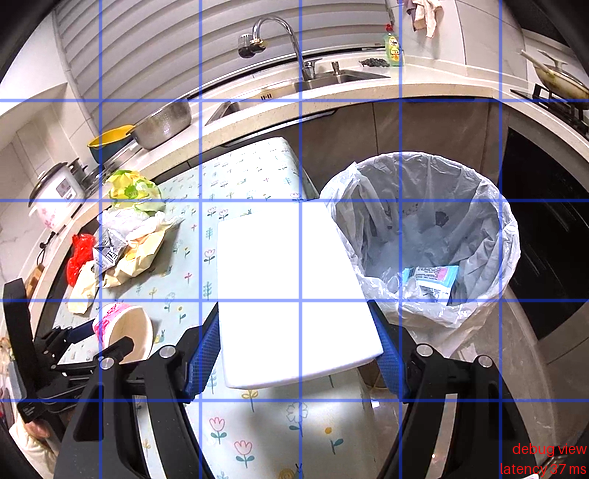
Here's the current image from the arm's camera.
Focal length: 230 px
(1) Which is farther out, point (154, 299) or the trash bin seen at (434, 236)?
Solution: The trash bin seen at (434, 236).
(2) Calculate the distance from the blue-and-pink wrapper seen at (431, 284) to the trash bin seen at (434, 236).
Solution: 9.5 cm.
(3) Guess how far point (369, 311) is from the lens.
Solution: 9.7 cm.
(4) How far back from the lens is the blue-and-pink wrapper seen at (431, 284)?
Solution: 35.0 cm.
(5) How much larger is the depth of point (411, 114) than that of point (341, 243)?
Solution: 38.5 cm.
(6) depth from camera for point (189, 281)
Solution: 24.8 cm.
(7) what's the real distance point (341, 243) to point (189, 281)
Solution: 20.1 cm.
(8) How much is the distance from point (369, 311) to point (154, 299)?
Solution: 26.3 cm.
